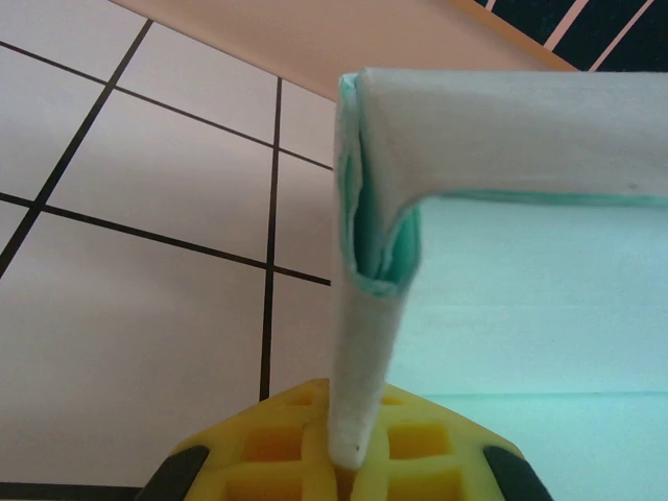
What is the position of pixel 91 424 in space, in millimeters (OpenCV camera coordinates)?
(-75, 54, 128)

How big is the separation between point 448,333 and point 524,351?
24 mm

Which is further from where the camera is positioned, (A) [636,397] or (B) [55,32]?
(B) [55,32]

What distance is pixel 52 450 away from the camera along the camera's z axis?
11.9 centimetres

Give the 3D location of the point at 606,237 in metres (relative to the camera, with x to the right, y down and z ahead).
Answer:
(0.056, -0.003, 0.084)

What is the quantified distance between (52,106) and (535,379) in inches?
9.43

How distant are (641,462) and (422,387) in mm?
68

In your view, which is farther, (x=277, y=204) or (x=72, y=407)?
(x=277, y=204)

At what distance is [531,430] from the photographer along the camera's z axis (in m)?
0.124

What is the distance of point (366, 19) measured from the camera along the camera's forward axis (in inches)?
13.28

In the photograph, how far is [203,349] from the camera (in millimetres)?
161

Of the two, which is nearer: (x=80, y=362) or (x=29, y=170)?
(x=80, y=362)

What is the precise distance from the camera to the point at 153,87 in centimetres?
24.8

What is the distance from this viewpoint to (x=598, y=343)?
0.362 ft

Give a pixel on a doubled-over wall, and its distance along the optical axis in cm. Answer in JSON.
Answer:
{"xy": [360, 313], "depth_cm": 4.8}

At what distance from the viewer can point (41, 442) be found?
12.0 cm

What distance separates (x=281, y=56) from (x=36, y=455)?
32.4 cm

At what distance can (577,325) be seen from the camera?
10.4 centimetres
